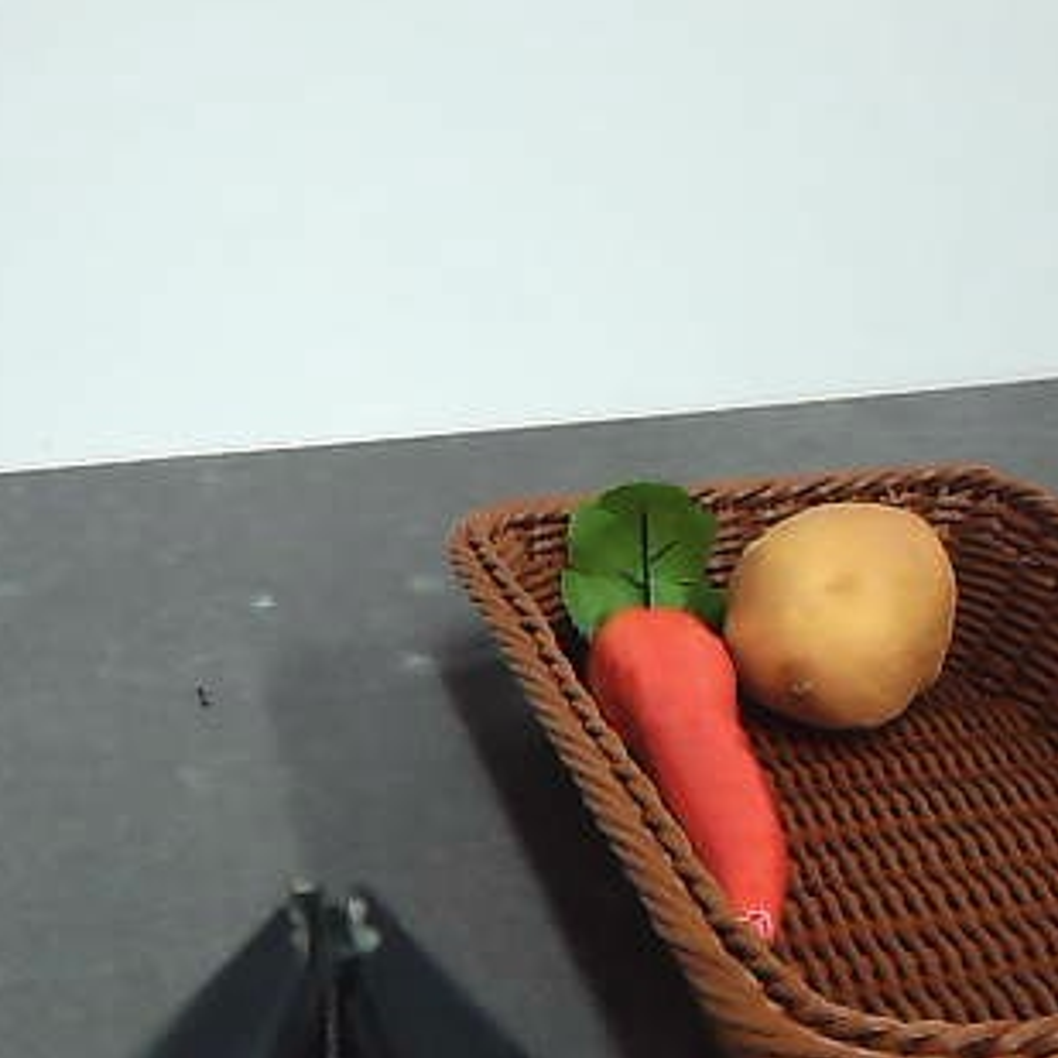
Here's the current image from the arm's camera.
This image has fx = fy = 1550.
Straight-line distance, the round yellow fruit at 840,590 to the red carrot at 659,672?
1: 6 centimetres 2: 2 centimetres 3: 1 centimetre 4: 3 centimetres
1
In the real world, how wide is the round yellow fruit at 840,590?
1: 6 centimetres 2: 4 centimetres 3: 2 centimetres
1
the depth at the round yellow fruit at 840,590?
1: 44 centimetres 2: 95 centimetres 3: 20 centimetres 4: 207 centimetres
1
What's the camera depth reading for the red carrot at 659,672?
1: 43 centimetres 2: 27 centimetres
1
